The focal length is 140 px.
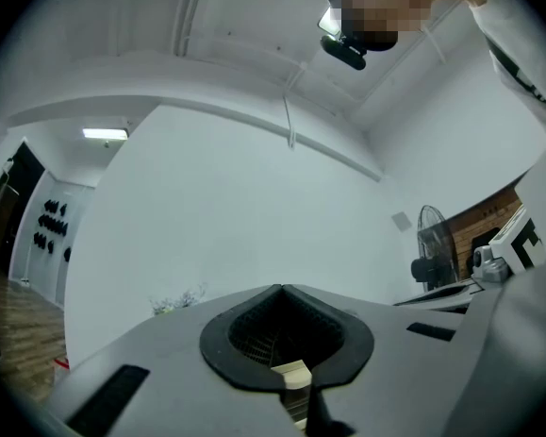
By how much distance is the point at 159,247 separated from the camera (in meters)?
0.44

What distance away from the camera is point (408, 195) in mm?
1148

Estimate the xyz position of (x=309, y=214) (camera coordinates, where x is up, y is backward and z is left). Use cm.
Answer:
(2.1, -77.6, -20.6)

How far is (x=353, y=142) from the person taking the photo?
1424 mm

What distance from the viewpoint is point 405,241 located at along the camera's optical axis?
112.5 centimetres

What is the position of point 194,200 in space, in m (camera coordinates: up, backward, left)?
(0.075, -0.558, 0.332)

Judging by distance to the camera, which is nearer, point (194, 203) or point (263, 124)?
point (194, 203)

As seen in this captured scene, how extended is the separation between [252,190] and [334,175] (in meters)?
0.72

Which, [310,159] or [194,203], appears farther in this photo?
[310,159]

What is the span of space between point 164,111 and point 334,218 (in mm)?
1306

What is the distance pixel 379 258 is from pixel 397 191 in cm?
95.9

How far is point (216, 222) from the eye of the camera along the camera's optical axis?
0.56 m

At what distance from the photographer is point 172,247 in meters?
0.46

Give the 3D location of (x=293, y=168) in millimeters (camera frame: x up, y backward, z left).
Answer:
(323, -876, -133)

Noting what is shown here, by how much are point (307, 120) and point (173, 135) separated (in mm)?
1147

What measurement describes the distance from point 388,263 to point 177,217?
1.41 metres

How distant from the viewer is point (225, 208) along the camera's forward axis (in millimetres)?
602

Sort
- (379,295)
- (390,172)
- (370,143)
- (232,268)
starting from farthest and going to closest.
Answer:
(370,143) → (390,172) → (379,295) → (232,268)

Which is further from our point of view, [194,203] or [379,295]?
[379,295]

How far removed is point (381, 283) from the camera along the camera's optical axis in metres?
0.80

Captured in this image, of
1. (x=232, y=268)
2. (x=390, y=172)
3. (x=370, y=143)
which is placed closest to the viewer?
(x=232, y=268)

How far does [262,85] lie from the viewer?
119.1cm

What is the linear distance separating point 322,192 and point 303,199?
0.630 feet
